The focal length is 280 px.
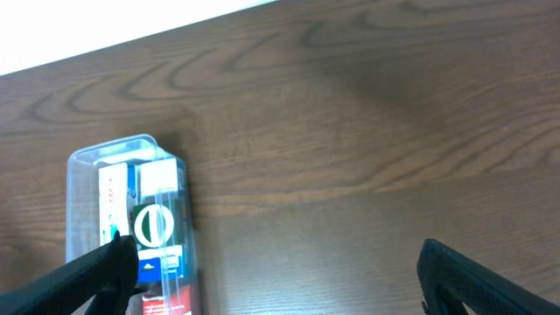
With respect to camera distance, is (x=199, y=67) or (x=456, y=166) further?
(x=199, y=67)

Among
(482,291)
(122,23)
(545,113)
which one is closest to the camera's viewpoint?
(482,291)

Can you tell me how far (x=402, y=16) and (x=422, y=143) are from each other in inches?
8.11

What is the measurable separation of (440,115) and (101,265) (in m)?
0.438

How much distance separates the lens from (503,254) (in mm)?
352

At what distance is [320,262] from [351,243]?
0.049m

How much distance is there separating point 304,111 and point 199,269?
0.284m

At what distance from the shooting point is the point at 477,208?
0.368 m

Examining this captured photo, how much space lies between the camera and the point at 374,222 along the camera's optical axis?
387 millimetres

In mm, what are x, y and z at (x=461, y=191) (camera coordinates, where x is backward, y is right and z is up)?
(-376, 246, -47)

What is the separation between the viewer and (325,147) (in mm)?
421

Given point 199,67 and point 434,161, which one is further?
point 199,67

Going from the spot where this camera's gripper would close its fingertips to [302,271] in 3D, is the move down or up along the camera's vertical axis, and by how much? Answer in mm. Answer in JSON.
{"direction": "down", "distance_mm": 124}

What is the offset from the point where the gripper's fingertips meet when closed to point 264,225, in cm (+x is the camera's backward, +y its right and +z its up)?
(-31.8, -1.8, -6.6)

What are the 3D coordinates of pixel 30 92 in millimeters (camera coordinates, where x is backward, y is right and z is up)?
(-545, -479, 124)

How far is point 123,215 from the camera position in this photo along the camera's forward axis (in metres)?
0.388

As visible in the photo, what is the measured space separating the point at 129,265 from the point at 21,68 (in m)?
0.695

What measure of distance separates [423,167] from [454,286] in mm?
351

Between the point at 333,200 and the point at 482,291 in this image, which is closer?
the point at 482,291

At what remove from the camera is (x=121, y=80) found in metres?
0.512

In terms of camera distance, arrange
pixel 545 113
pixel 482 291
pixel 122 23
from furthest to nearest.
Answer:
pixel 122 23 > pixel 545 113 > pixel 482 291

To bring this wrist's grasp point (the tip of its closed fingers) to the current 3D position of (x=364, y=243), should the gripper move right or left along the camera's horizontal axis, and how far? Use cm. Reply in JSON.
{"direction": "right", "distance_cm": 11.8}

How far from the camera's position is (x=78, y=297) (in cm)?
6.6

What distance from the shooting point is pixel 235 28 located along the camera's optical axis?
0.491m

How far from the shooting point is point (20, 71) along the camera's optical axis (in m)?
0.561

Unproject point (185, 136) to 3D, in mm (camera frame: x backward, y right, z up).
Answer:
(-465, -151, 32)

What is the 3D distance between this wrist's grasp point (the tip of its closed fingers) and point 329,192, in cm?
32.0
